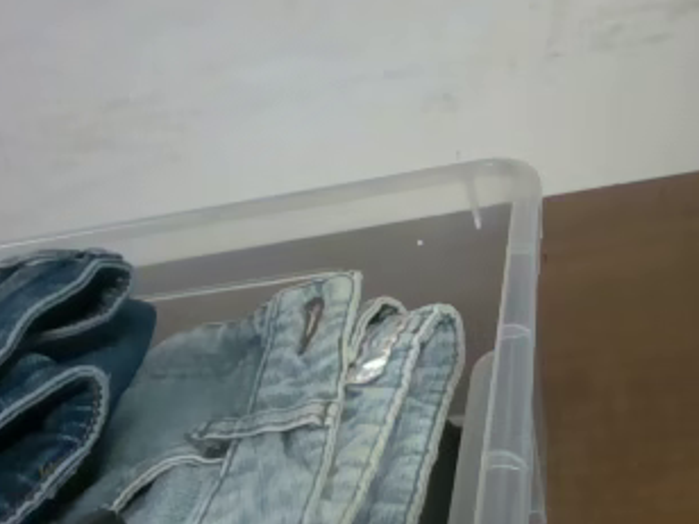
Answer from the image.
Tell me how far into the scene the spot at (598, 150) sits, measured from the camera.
Approximately 58.1cm
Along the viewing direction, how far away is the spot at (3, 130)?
Approximately 69.0cm
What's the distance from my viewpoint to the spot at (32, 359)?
Approximately 26.7cm
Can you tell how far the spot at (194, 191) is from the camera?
Approximately 68.1cm
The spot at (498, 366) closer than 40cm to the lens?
Yes
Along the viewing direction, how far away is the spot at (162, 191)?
Approximately 68.8cm
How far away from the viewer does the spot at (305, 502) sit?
Approximately 22.2cm
